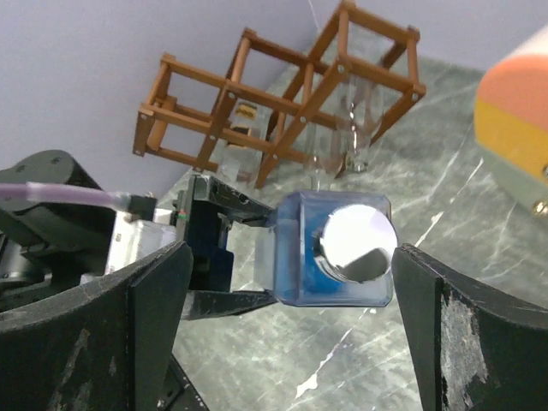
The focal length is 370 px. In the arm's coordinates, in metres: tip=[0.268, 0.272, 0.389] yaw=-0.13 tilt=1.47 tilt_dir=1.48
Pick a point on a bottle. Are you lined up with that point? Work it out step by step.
Bottle: pixel (316, 276)
Going straight down, the gripper lands at: (414, 386)
Error right in the picture ≈ -0.019 m
Error up in the picture ≈ 0.026 m
Picture right, in the arm's axes = (cos(yaw), sin(yaw)) = (cos(-0.13), sin(-0.13)) = (0.992, -0.130)
Picture up, in the arm's axes = (-sin(yaw), cos(yaw)) = (0.130, 0.992)
Move = error right · picture right + error up · picture up = -0.019 · (0.992, -0.130) + 0.026 · (0.130, 0.992) = (-0.015, 0.028) m
Goal = tip + move = (0.268, 0.272) + (-0.015, 0.028) = (0.253, 0.300) m
Distance to move = √((-0.015)² + 0.028²) = 0.032 m
Lined up (within 0.02 m)? 0.032 ≥ 0.02, so no
